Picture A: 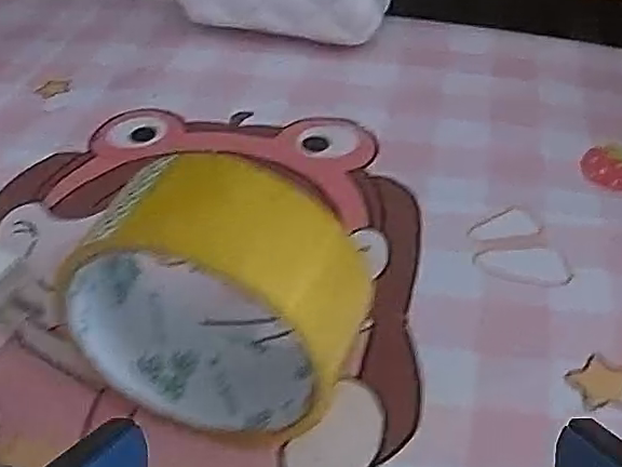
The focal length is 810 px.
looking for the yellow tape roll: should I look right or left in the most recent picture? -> left
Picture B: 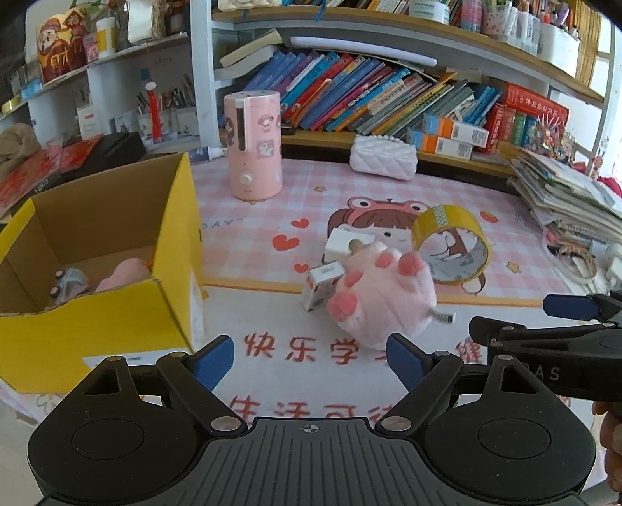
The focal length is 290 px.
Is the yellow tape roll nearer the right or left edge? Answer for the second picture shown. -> right
